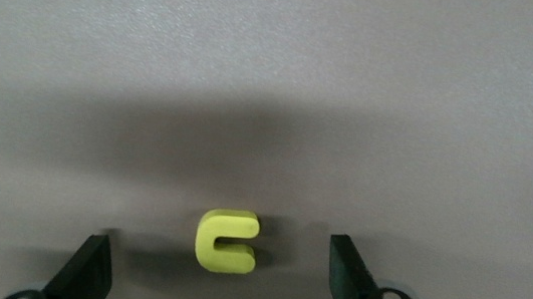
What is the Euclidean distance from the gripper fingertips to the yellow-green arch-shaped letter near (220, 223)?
0.019 m
